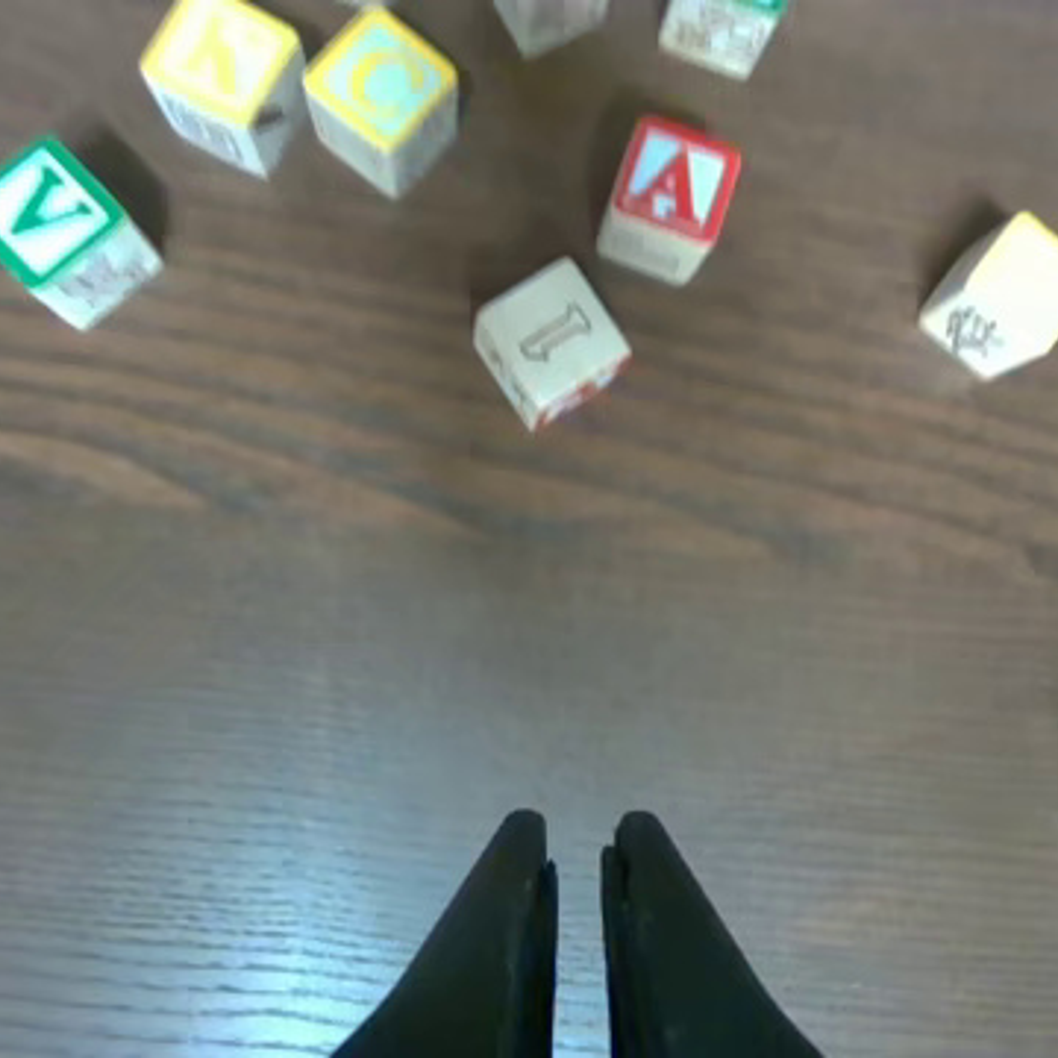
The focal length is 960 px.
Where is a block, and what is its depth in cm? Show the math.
Position in the image: (57, 233)
Endpoints: (15, 275), (106, 192)
Apparent size = sqrt((106 - 15)**2 + (275 - 192)**2) = 123 px
Physical size ~ 3.0 cm
Distance from the camera = focal length * physical size / apparent size = 960 * 3.0 / 123 = 23.4 cm
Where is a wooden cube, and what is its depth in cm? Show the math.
Position in the image: (677, 177)
Endpoints: (647, 272), (693, 133)
Apparent size = sqrt((693 - 647)**2 + (272 - 133)**2) = 146 px
Physical size ~ 3.9 cm
Distance from the camera = focal length * physical size / apparent size = 960 * 3.9 / 146 = 25.6 cm
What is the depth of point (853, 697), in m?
0.28
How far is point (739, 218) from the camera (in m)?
0.29
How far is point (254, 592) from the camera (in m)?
0.26
